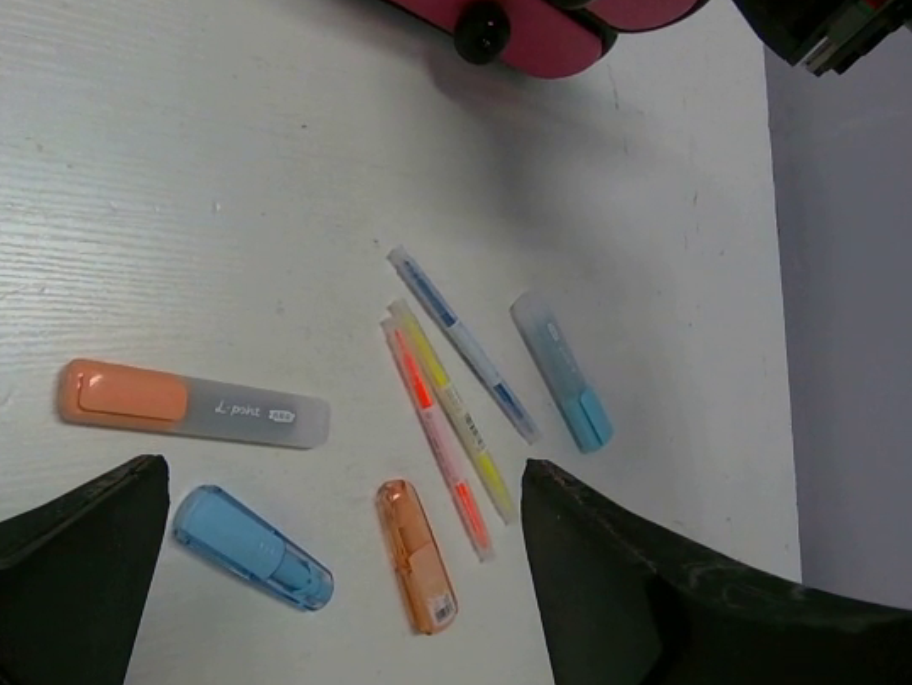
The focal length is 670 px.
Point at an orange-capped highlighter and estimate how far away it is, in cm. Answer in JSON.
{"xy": [112, 395], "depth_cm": 25.1}
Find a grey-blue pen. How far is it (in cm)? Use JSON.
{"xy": [409, 272], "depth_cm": 35.8}
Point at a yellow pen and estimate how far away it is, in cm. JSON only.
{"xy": [405, 319], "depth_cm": 35.4}
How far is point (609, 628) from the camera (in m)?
0.09
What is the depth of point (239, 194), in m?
0.30
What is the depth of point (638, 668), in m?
0.08
